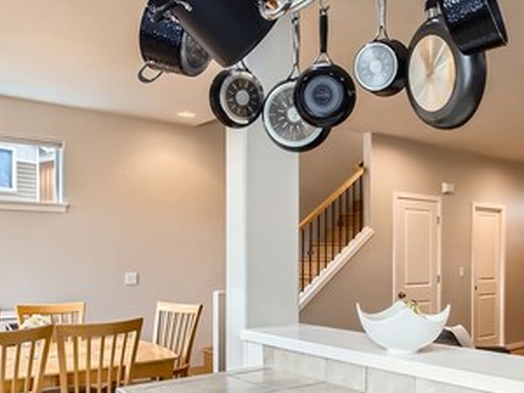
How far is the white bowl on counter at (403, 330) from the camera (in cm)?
174.4
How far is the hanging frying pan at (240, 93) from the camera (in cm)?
212.3
